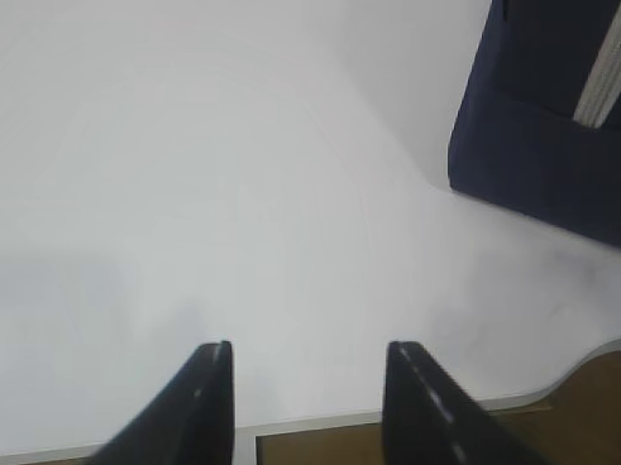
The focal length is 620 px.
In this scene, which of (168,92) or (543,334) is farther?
(168,92)

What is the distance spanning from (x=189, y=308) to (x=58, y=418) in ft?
0.294

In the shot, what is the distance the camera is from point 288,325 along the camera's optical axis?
0.357m

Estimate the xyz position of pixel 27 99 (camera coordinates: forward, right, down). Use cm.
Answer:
(49.6, -22.7, -10.7)

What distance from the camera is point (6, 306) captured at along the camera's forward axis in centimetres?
37.8

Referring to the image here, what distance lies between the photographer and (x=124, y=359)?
0.352 meters

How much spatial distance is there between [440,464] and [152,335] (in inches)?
11.78

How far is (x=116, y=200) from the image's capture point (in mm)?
424

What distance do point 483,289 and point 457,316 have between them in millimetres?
24

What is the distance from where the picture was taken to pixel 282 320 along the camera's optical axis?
0.359 meters

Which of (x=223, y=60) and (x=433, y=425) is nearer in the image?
(x=433, y=425)

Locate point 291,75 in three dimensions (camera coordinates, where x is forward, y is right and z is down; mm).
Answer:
(489, -15, -124)

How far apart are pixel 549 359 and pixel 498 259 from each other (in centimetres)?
6.5

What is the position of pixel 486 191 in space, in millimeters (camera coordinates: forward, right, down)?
(384, 108, -25)

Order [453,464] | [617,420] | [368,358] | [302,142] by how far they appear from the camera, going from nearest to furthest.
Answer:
[453,464]
[368,358]
[302,142]
[617,420]

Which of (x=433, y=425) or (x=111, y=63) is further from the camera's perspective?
(x=111, y=63)

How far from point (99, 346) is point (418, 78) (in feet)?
0.971

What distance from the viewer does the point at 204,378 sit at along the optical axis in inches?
3.90

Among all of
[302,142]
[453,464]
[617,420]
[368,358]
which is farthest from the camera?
[617,420]

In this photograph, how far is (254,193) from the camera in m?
0.418

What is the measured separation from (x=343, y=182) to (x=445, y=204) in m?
0.069

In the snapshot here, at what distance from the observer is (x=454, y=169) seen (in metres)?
0.390

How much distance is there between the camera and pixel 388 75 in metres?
0.480
